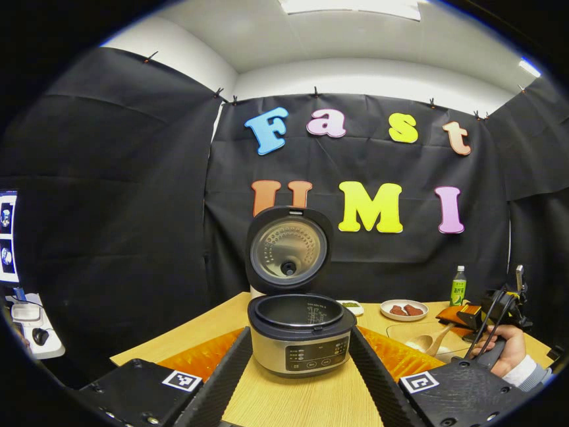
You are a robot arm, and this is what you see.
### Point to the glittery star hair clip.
I'd need a view that shows the glittery star hair clip, and this one doesn't.

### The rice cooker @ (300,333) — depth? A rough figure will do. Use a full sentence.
The rice cooker @ (300,333) is at a depth of 32 centimetres.

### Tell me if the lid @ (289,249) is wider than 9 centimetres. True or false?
true

